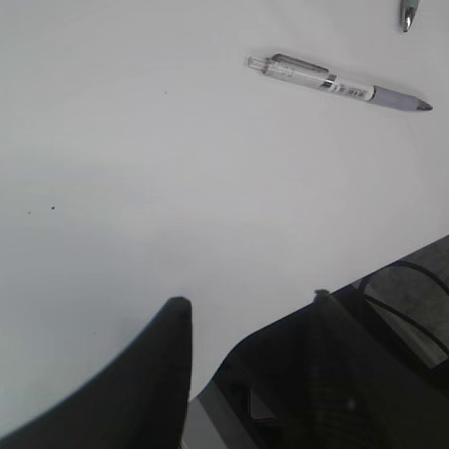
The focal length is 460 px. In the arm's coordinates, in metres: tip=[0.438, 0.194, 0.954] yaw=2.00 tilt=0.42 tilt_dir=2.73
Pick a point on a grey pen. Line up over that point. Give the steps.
Grey pen: at (410, 16)
Spot straight below the gripper: (156, 232)
Gap right in the picture ≈ 0.191 m
Gap up in the picture ≈ 0.157 m
Picture right, in the arm's axes = (cos(yaw), sin(yaw)) = (cos(2.00), sin(2.00)) = (-0.416, 0.909)
Picture up, in the arm's axes = (-sin(yaw), cos(yaw)) = (-0.909, -0.416)
Move = gap right × picture right + gap up × picture up = 0.191 × (-0.416, 0.909) + 0.157 × (-0.909, -0.416) = (-0.222, 0.108) m
New position = tip + move = (0.438, 0.194) + (-0.222, 0.108) = (0.216, 0.302) m
Distance to move = √((-0.222)² + 0.108²) = 0.247 m
Lined up before the move (within 0.02 m)? 0.247 ≥ 0.02, so no
